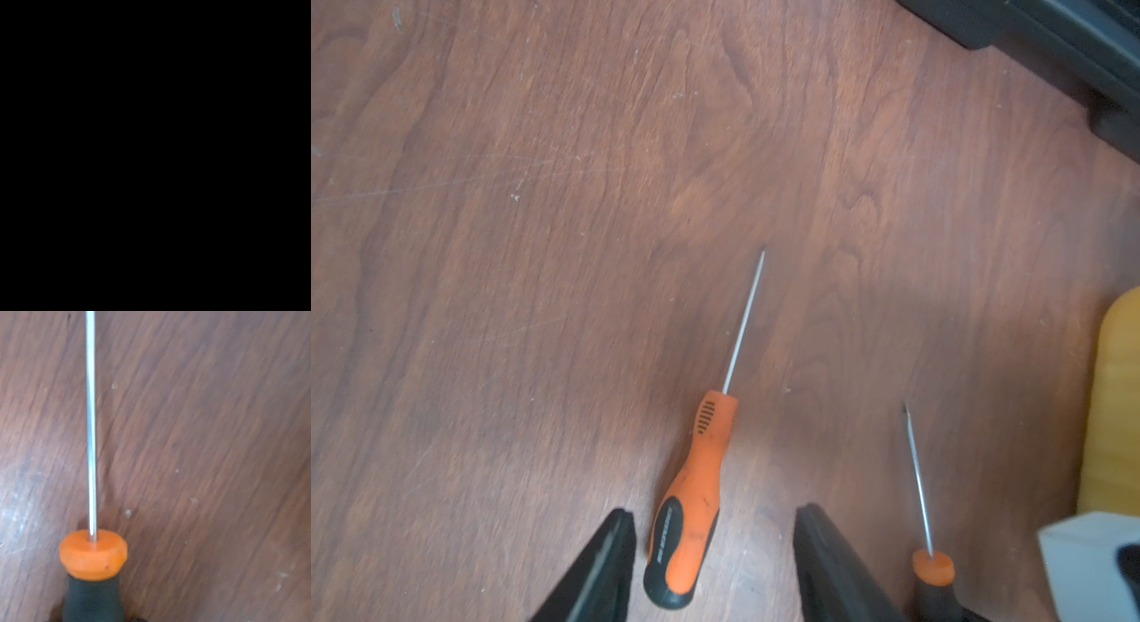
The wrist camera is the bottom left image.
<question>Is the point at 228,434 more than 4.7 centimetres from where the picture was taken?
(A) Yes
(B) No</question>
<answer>(A)</answer>
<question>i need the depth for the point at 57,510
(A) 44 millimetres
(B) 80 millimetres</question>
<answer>(B)</answer>
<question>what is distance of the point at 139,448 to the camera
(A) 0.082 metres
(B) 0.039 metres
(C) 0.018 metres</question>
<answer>(A)</answer>
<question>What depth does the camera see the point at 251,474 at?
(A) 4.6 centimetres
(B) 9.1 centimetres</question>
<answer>(B)</answer>
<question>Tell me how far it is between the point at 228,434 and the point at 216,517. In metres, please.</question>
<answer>0.024 metres</answer>
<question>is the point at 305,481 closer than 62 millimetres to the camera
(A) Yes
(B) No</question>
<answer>(B)</answer>
